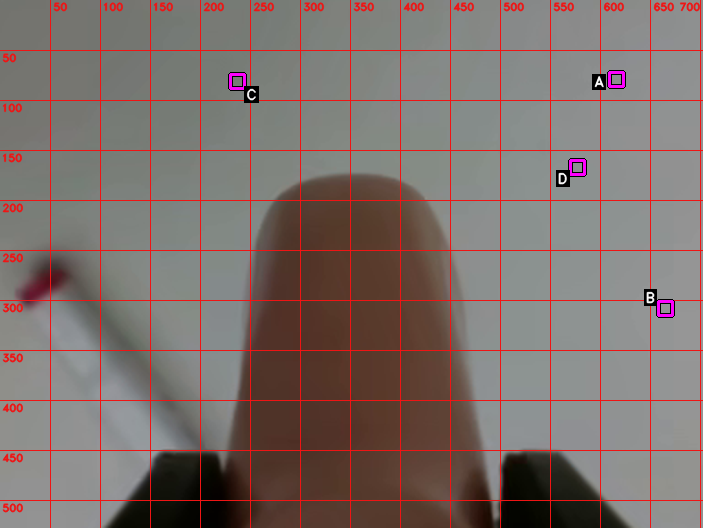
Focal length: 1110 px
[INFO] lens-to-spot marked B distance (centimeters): 30
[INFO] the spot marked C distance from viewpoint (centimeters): 28
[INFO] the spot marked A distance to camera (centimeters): 28
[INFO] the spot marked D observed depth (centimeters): 29
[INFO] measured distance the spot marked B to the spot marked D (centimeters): 5
